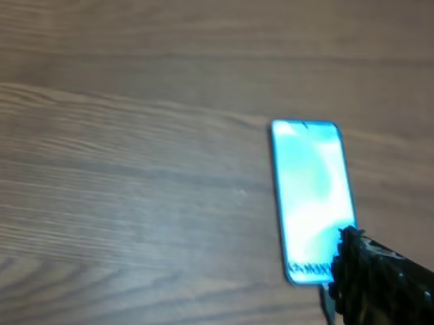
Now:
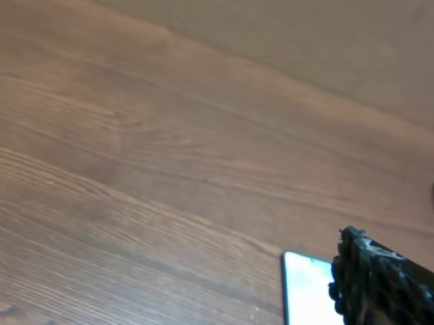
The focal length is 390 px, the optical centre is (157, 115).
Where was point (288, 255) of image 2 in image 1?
[277, 124]
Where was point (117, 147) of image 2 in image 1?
[52, 36]
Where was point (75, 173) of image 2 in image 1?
[5, 81]
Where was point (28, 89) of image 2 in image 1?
out of view
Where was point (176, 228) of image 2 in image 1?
[139, 122]
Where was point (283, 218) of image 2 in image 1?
[269, 80]
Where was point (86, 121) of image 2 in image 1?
[6, 10]
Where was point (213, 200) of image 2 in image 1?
[181, 76]
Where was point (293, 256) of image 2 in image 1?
[282, 125]
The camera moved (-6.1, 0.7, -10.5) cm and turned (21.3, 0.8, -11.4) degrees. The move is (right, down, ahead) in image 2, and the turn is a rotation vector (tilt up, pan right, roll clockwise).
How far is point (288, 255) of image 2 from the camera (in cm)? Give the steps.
Match in image 1: (277, 124)
Lens distortion: small
With the camera's turn undone = (277, 124) rotated by (-21.3, -0.8, 11.4) degrees = (262, 303)
Shift in y = 303 − 255 = 48 px
Pixels from centre = 303 − 115 = 188 px
Depth = (focal length × move down − pixels from centre × move ahead) / shift = (390 × 0.7 − 188 × (-10.5)) / 48 = (273 − (-1974)) / 48 = 2247 / 48 = 46.8 cm
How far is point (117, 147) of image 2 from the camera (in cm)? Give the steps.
Match in image 1: (52, 36)
Lens distortion: small
With the camera's turn undone = (52, 36) rotated by (-21.3, -0.8, 11.4) degrees = (51, 162)
Shift in x = 51 − 117 = -66 px
Pixels from centre = 51 − 157 = -106 px
Depth = (focal length × move right − pixels from centre × move ahead) / shift = (390 × (-6.1) − (-106) × (-10.5)) / (-66) = (-2379 − 1113) / (-66) = -3492 / (-66) = 52.9 cm
